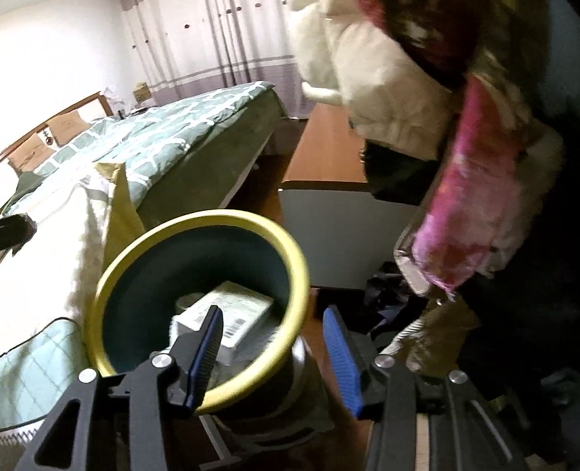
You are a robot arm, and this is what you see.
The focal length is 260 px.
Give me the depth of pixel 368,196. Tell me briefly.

Seen from the camera, pixel 368,196 lies at a depth of 22.1 inches.

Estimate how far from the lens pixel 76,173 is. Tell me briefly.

The camera is separated from pixel 76,173 by 14.3 inches.

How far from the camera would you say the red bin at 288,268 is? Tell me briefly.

I don't see a red bin.

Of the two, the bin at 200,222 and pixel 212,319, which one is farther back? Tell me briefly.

Of the two, the bin at 200,222 and pixel 212,319, the farther is the bin at 200,222.

